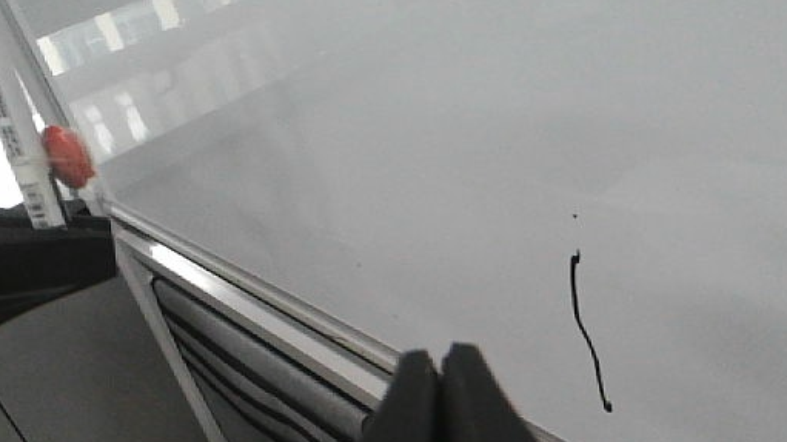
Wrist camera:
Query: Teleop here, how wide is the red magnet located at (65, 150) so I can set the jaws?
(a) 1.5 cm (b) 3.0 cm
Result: a
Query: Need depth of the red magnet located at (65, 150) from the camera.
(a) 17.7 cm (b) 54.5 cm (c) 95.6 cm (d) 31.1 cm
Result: d
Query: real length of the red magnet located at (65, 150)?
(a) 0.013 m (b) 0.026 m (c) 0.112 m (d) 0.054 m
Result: b
